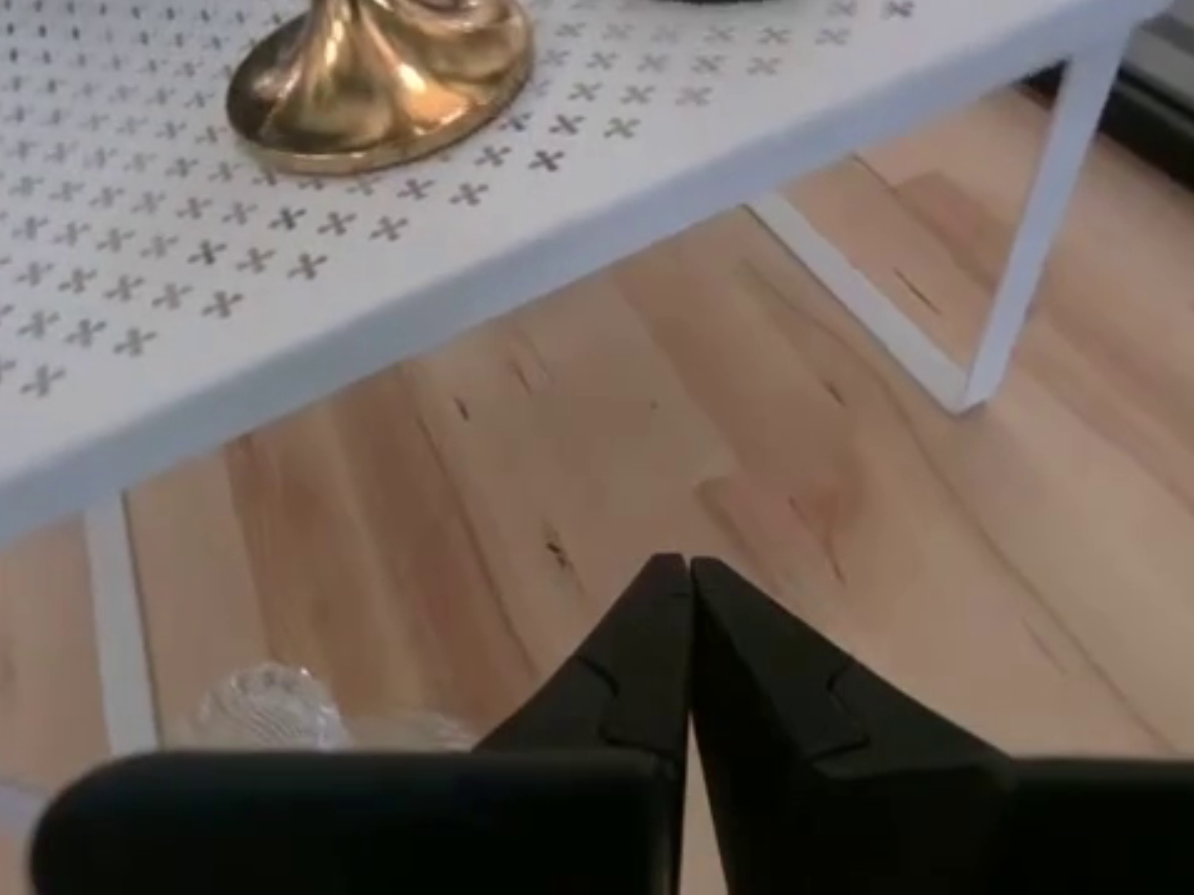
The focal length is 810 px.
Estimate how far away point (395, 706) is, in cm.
25.4
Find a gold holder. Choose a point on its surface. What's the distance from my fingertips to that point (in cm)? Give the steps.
Where the fingertips would meet: at (690, 592), depth ≈ 10.9 cm
Gold holder: at (380, 76), depth ≈ 15.3 cm
Forward = object depth − fingertip depth = 15.3 − 10.9 = 4.4 cm
Right of the fingertips ≈ -5.4 cm
Down from the fingertips ≈ -9.0 cm
Straight-line distance = √(forward² + right² + down²) = √(4.4² + (-5.4)² + (-9.0)²) = 11.4 cm
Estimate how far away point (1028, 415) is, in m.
0.28
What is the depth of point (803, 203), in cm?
35.8
